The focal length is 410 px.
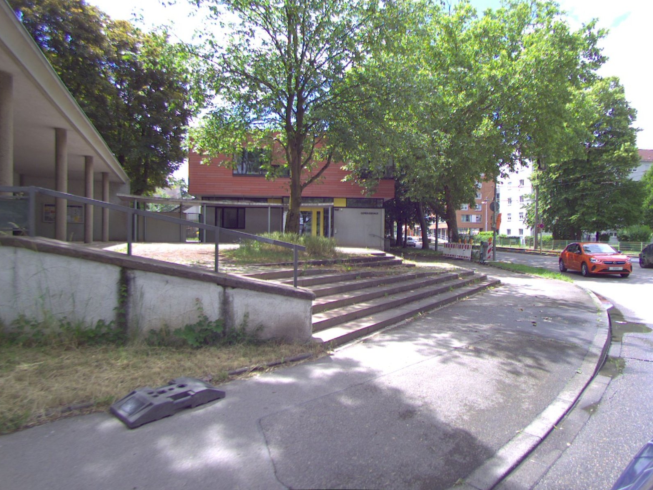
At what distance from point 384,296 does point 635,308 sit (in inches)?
238

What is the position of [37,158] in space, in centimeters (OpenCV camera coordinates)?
(-1267, -365, 1802)

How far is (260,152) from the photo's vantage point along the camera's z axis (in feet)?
47.0

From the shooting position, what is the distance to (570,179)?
46.5 metres

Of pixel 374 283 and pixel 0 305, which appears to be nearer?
pixel 0 305

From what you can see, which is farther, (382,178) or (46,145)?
(382,178)

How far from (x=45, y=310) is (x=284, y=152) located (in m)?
11.1

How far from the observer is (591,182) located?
43.5m

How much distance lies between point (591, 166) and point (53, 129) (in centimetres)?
4942

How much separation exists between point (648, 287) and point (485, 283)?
243 inches

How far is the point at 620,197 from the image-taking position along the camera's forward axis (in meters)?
41.9

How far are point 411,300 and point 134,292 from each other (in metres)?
5.02

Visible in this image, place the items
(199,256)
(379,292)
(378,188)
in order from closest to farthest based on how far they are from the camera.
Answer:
(379,292), (199,256), (378,188)

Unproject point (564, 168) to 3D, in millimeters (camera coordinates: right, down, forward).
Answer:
(26970, -8367, 45169)

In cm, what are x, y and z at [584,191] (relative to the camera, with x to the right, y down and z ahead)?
(2895, -574, 4476)

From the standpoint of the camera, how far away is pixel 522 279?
13.2 m

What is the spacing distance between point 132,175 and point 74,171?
6991 mm

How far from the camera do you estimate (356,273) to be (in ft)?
28.0

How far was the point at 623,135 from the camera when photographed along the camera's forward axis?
41261 millimetres

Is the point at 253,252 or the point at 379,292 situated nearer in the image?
the point at 379,292

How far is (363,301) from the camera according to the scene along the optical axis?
6989 millimetres

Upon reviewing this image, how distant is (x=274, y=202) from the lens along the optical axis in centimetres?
2729

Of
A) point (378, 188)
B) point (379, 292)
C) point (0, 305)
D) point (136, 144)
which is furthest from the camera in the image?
point (136, 144)
